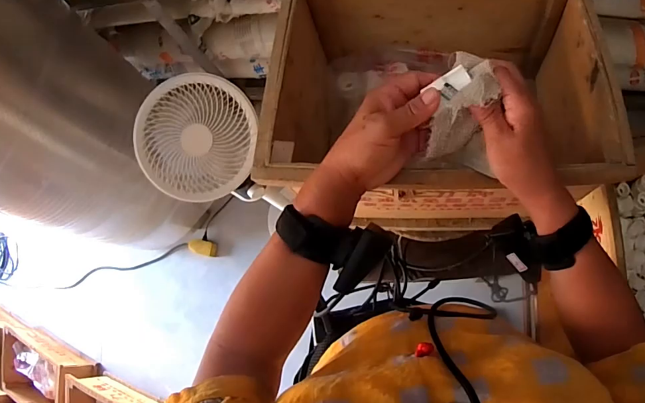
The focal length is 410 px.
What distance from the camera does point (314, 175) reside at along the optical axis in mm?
359

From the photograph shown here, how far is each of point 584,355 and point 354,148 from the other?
0.977ft

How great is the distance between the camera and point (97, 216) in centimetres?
103.0

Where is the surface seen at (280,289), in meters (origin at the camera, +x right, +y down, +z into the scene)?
(-0.038, 0.078, 0.354)

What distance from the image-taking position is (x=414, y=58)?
59.2 cm

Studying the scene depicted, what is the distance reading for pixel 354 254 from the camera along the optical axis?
1.223 feet

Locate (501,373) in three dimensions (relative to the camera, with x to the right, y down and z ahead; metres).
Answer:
(0.122, 0.130, 0.257)

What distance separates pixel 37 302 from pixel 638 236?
222.0 cm

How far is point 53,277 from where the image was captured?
1.559 metres

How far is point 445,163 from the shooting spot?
15.15 inches

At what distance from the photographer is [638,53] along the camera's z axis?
94.8cm

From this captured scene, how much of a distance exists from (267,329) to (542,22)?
550mm

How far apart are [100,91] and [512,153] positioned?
36.61 inches

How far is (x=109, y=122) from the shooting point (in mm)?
915

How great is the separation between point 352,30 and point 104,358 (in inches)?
60.20

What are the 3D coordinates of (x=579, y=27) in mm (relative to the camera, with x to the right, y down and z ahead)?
(328, -211, 412)

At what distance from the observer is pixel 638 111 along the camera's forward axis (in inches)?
47.19
